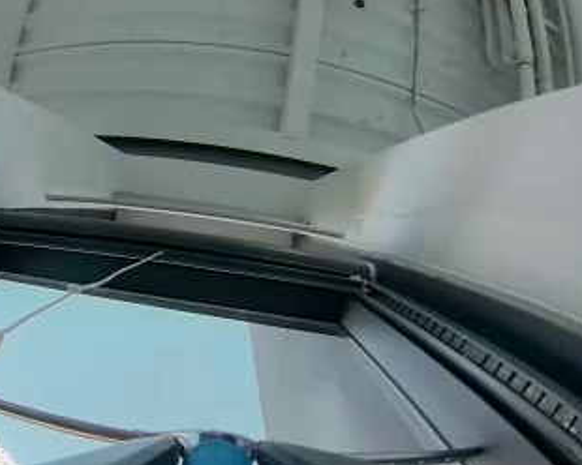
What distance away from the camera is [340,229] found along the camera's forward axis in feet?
2.633

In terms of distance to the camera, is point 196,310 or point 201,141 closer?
point 196,310

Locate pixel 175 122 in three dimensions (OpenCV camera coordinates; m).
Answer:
(-0.474, -0.495, 1.168)

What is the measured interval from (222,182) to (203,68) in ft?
2.365

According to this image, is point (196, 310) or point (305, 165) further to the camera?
point (305, 165)

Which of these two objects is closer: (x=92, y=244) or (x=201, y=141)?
(x=92, y=244)

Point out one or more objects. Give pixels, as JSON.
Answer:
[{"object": "ribbed grey ceiling", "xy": [177, 19]}]

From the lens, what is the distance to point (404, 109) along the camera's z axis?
1.602 metres

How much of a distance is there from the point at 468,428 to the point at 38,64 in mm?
2178

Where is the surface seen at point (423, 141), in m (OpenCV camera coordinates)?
(0.228, -0.160, 0.495)

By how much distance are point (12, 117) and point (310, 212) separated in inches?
38.05

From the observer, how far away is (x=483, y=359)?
20.9 cm

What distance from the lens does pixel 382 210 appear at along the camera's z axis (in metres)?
0.601

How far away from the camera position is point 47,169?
544 mm

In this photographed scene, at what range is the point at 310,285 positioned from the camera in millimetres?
435

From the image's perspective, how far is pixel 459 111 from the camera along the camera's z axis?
166.8 centimetres

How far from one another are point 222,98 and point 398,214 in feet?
3.958

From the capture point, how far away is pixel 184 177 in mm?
1090
